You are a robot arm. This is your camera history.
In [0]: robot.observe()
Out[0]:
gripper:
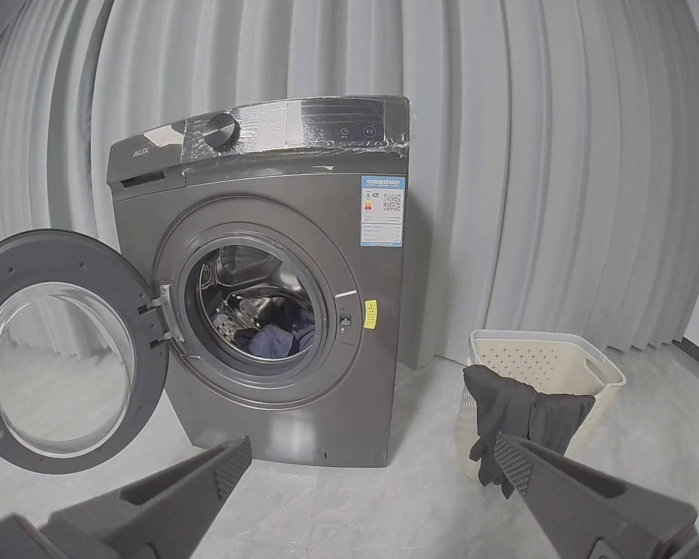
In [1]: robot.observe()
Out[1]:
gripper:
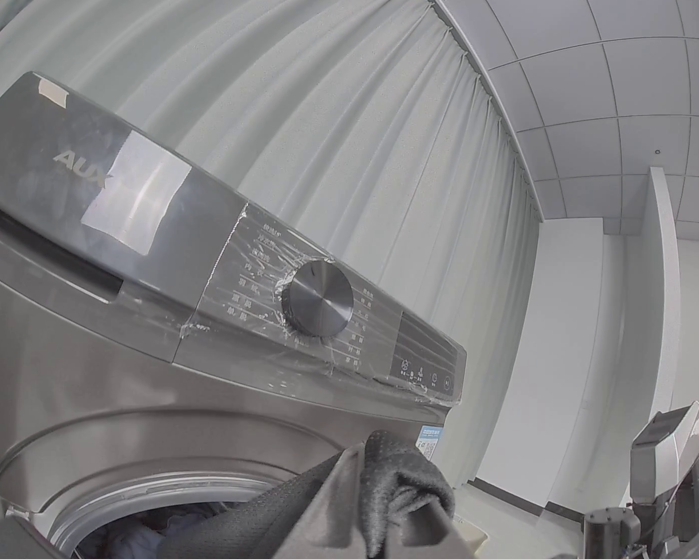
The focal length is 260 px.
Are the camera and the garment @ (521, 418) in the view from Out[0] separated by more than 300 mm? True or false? True
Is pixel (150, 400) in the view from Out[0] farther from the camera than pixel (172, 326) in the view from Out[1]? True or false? True
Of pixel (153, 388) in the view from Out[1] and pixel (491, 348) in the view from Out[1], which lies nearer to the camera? pixel (153, 388) in the view from Out[1]
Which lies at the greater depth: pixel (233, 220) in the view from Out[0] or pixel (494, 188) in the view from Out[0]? pixel (494, 188) in the view from Out[0]
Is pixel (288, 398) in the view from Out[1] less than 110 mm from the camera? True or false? False
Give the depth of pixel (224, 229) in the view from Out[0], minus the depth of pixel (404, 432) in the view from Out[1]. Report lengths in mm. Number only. 160
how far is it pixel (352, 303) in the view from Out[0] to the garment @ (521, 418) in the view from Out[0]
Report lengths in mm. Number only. 398
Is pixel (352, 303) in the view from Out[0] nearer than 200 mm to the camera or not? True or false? False
